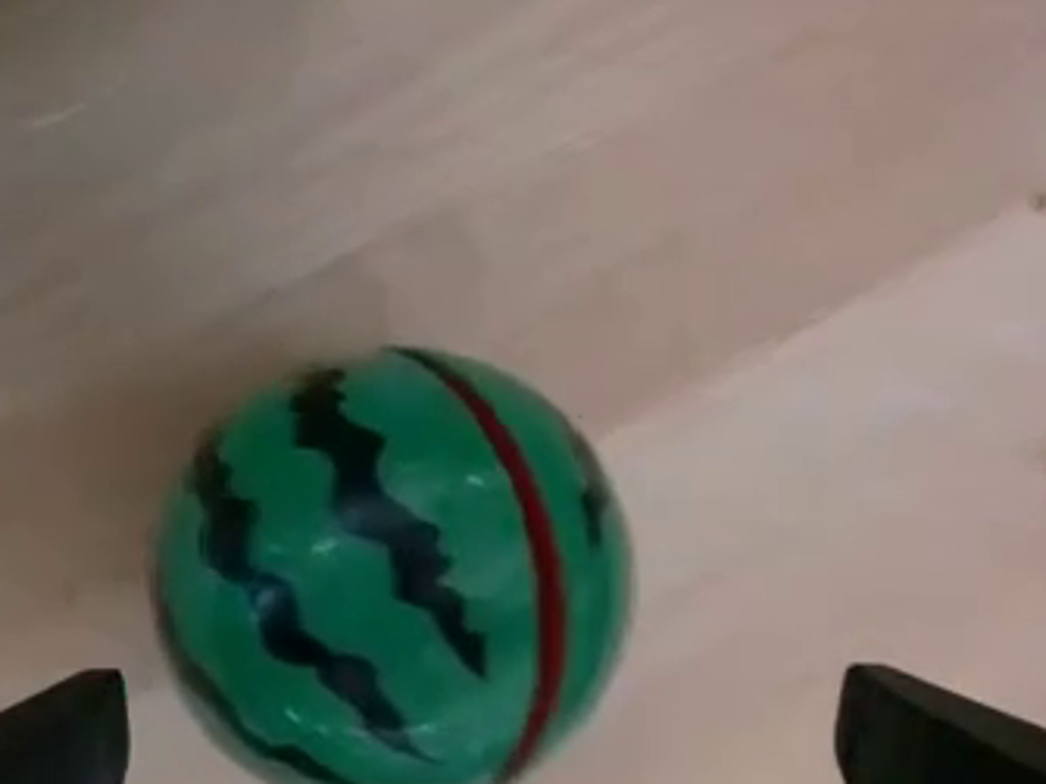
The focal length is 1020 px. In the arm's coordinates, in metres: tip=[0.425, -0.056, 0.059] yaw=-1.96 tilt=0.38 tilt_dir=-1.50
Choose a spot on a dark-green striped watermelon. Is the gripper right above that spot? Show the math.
Dark-green striped watermelon: at (394, 579)
Going straight down, the gripper lands at: (475, 703)
Offset right in the picture ≈ -0.009 m
Offset up in the picture ≈ 0.014 m
Picture right, in the arm's axes = (cos(yaw), sin(yaw)) = (cos(-1.96), sin(-1.96)) = (-0.379, -0.925)
Picture up, in the arm's axes = (-sin(yaw), cos(yaw)) = (0.925, -0.379)
Move = offset right × picture right + offset up × picture up = -0.009 × (-0.379, -0.925) + 0.014 × (0.925, -0.379) = (0.016, 0.003) m
Target = tip + move = (0.425, -0.056) + (0.016, 0.003) = (0.441, -0.053) m
Distance to move = √(0.016² + 0.003²) = 0.016 m
Lined up (within 0.02 m)? 0.016 < 0.02, so yes
